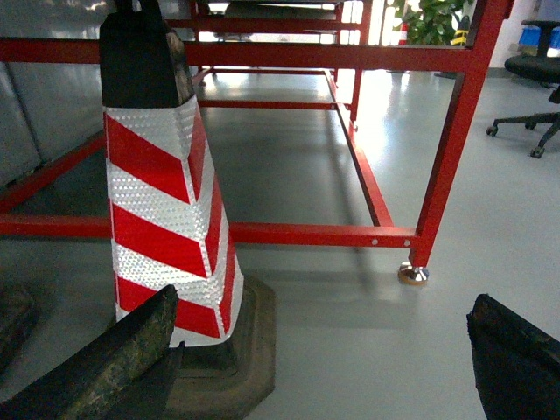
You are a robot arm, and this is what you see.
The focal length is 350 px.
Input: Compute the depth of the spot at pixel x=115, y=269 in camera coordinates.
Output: Around 56.0 centimetres.
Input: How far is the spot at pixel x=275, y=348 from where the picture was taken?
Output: I'd estimate 71.3 centimetres.
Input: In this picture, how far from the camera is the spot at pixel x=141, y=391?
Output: Close to 7.7 centimetres.
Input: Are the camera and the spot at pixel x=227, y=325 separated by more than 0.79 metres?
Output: no
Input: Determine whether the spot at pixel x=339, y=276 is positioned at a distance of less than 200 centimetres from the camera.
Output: yes
